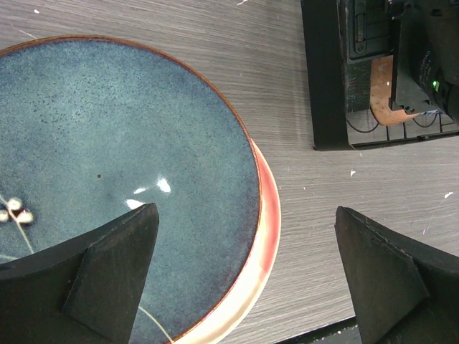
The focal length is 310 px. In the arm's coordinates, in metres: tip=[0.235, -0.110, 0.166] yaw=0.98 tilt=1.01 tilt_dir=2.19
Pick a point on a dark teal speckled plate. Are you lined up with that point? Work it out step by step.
Dark teal speckled plate: at (108, 132)
Where the gripper would land if lowered straight down: (181, 202)
Error right in the picture ≈ -0.051 m
Error up in the picture ≈ 0.050 m
Picture right, in the arm's axes = (cos(yaw), sin(yaw)) = (cos(0.98), sin(0.98)) = (0.557, 0.830)
Picture up, in the arm's axes = (-sin(yaw), cos(yaw)) = (-0.830, 0.557)
Move = error right × picture right + error up × picture up = -0.051 × (0.557, 0.830) + 0.050 × (-0.830, 0.557) = (-0.070, -0.014) m
New position = tip + move = (0.235, -0.110) + (-0.070, -0.014) = (0.165, -0.124) m
Length of the move = √((-0.070)² + (-0.014)²) = 0.071 m
Lined up (within 0.02 m)? 0.071 ≥ 0.02, so no
